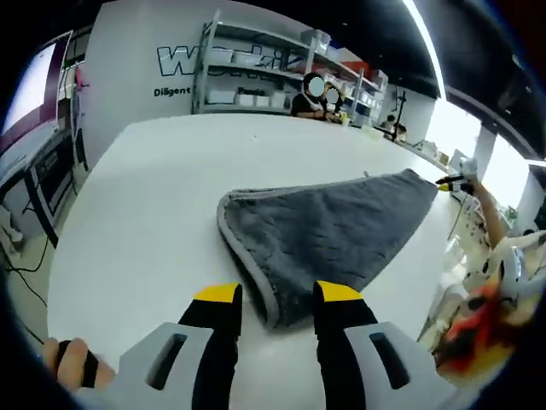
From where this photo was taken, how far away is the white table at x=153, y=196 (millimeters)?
About 220 millimeters

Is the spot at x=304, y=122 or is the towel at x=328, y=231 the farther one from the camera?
The spot at x=304, y=122

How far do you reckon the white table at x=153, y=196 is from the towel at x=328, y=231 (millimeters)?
About 243 millimeters

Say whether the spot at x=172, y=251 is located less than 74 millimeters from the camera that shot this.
No

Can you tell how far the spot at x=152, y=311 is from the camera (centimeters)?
About 10.1 centimeters

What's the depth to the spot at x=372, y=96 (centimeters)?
About 330.1 centimeters

